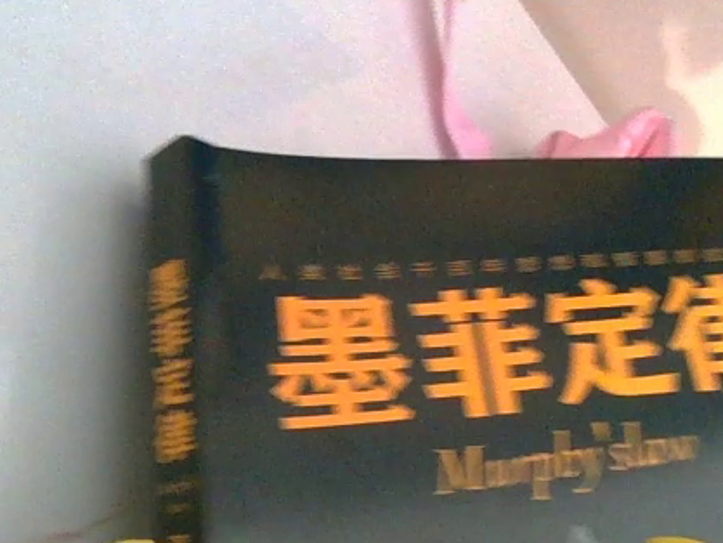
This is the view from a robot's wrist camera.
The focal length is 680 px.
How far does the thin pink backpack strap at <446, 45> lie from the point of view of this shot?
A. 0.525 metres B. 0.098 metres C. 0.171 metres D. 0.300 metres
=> D
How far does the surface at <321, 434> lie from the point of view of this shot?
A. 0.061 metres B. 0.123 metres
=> B
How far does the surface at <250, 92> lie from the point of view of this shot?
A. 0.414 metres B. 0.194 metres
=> B
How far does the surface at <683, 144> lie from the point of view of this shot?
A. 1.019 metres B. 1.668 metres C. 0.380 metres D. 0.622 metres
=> D
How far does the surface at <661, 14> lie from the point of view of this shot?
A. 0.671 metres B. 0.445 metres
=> B
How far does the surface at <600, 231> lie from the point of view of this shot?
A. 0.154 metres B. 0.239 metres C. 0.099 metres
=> A
